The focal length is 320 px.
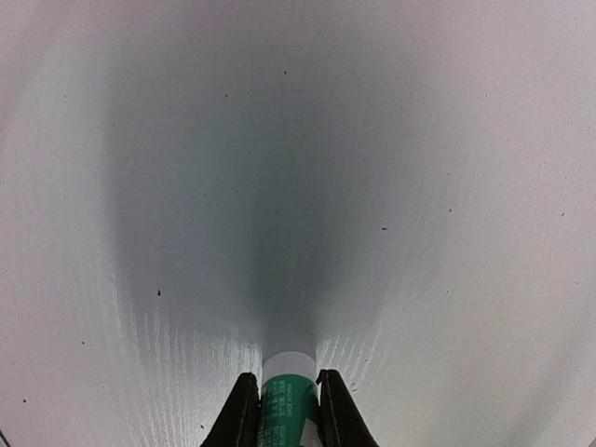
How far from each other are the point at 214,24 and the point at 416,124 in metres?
0.066

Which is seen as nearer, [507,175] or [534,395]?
[507,175]

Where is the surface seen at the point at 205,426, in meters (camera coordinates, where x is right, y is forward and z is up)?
(-0.037, 0.116, -0.088)

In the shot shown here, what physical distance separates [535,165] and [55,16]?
6.96 inches

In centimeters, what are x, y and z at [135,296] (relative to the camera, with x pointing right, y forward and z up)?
(-5.2, 9.7, -2.4)

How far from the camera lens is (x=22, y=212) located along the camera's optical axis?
0.279 feet

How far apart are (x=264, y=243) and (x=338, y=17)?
71mm

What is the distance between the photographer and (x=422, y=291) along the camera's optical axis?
10.5 centimetres

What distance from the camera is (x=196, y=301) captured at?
0.099 m

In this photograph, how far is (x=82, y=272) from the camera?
0.093 m

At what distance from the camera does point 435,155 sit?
0.092 metres

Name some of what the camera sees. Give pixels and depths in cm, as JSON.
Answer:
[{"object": "green glue stick", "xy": [287, 403], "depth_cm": 8.0}]

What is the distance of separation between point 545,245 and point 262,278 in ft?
0.385

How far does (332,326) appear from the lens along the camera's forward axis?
10.6 cm

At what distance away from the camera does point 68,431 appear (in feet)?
0.379

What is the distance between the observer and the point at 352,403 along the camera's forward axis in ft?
0.240

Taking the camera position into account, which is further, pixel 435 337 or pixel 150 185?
pixel 435 337

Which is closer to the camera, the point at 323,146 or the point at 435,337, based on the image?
the point at 323,146
